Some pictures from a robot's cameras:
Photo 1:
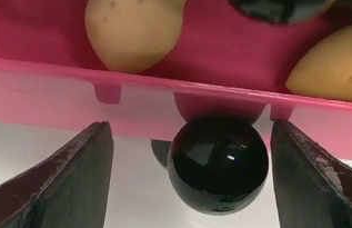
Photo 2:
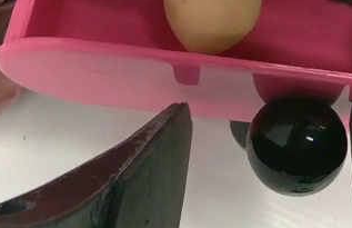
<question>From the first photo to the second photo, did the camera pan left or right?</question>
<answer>Left.</answer>
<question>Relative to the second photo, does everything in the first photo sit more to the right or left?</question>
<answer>Left.</answer>
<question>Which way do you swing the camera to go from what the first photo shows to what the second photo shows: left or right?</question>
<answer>Left.</answer>
